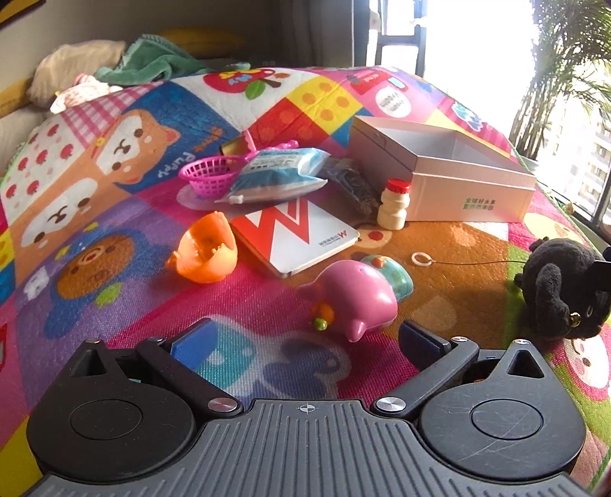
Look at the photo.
Camera distance of the spot at [350, 311]? I'd say 14.2 centimeters.
Relative to the camera, is the spot at [239, 315] farther off than the spot at [324, 67]? no
how far is the spot at [324, 67] from the spot at [239, 315] in real life Roughly 82.3 centimeters in a straight line.
Let me know the depth of the spot at [400, 290]. That's 16.4 centimeters.
Tell me the distance from the camera to the spot at [375, 359]. Its depth is about 14.6 centimeters.
Can you see whether the spot at [80, 338] or the spot at [411, 206] is farther from the camera? The spot at [411, 206] is farther.
